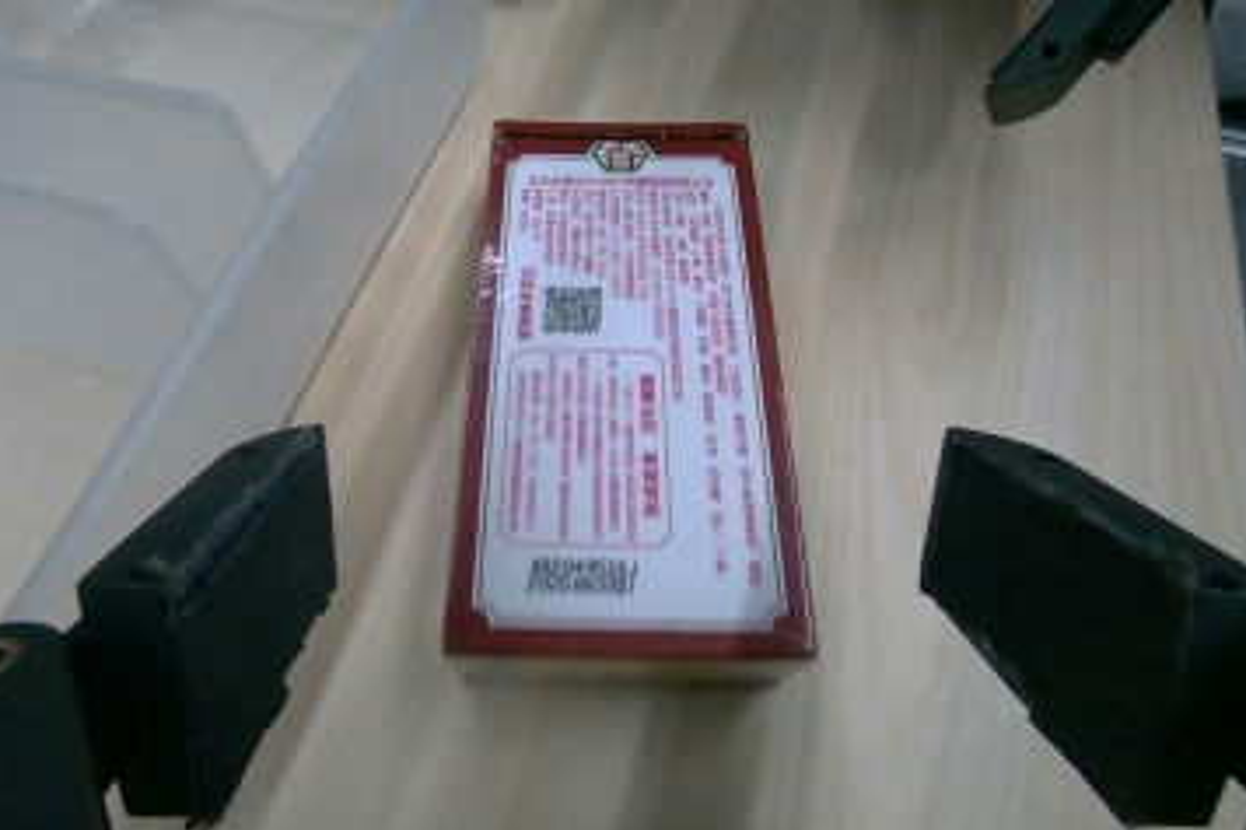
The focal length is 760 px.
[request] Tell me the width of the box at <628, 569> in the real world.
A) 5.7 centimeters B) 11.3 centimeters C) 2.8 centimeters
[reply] A
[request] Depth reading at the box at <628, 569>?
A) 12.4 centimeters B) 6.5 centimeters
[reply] A
